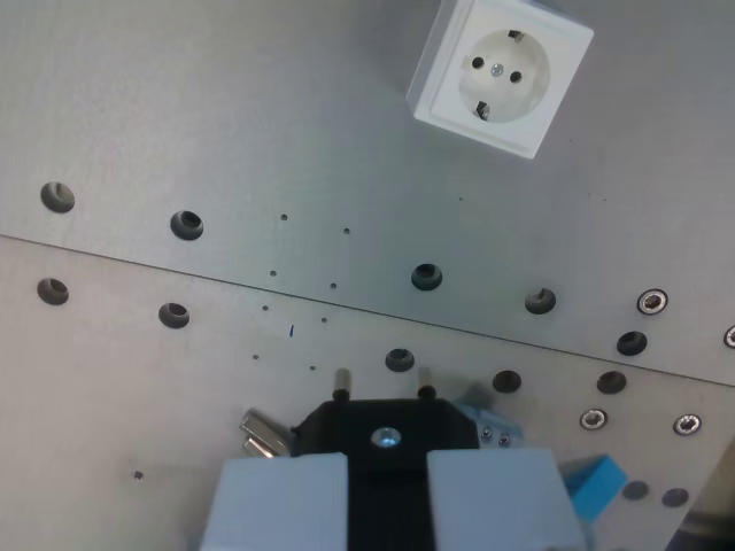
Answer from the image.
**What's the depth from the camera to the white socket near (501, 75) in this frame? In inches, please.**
~12.7 inches

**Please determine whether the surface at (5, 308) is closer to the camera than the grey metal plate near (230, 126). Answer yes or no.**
no

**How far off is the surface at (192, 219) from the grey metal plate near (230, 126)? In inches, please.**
~2.3 inches

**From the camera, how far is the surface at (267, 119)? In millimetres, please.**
~367 millimetres

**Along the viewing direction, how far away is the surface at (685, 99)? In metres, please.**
~0.360 metres

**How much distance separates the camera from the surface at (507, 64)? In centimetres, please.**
~31.9 centimetres

